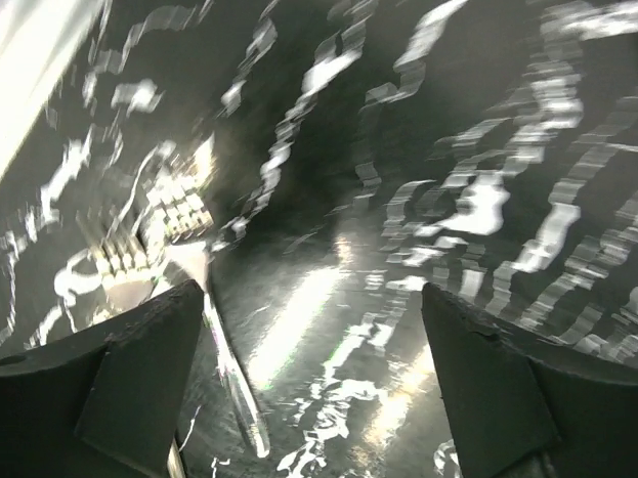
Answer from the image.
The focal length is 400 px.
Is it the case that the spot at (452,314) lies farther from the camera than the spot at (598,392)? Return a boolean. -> True
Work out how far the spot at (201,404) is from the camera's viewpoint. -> Approx. 0.246 m.
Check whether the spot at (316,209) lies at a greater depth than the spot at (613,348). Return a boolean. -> False
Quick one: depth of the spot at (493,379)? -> Approx. 0.094 m.
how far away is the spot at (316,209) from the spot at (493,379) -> Approx. 0.155 m.
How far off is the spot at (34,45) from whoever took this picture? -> Approx. 0.197 m.
